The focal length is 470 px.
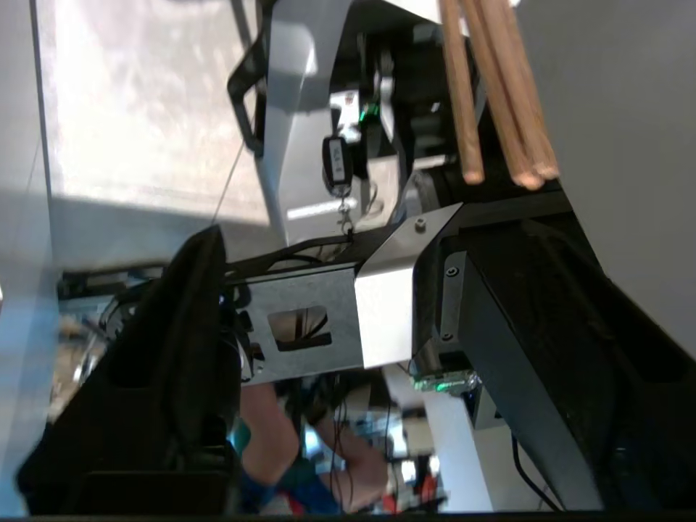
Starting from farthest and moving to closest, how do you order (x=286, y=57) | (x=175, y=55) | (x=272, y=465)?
(x=272, y=465), (x=175, y=55), (x=286, y=57)

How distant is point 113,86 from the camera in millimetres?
811

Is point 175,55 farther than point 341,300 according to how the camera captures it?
Yes

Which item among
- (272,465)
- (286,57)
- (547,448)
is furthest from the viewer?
(272,465)

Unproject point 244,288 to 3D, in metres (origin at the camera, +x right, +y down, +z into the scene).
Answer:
(-0.088, 0.023, 0.394)

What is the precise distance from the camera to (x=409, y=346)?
1.519 feet

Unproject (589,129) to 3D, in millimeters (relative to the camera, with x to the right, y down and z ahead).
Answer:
(109, -60, 217)

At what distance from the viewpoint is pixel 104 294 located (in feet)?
4.264

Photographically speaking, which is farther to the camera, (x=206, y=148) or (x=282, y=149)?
(x=206, y=148)

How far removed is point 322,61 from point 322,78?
23mm

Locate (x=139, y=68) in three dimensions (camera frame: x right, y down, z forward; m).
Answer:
(-0.358, -0.329, 0.793)

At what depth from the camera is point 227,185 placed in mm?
1090

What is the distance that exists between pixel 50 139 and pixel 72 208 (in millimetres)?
218

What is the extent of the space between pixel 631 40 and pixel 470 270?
0.727 ft

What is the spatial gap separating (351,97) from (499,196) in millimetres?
265

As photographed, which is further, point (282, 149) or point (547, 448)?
point (282, 149)

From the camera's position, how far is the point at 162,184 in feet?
3.422

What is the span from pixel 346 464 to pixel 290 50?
4.204 ft

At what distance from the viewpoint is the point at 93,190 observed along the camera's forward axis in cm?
101.7

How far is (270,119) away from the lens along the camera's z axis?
2.105 ft

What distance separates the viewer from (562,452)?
0.977 feet

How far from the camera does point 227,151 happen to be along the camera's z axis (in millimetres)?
999

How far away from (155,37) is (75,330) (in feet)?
3.797
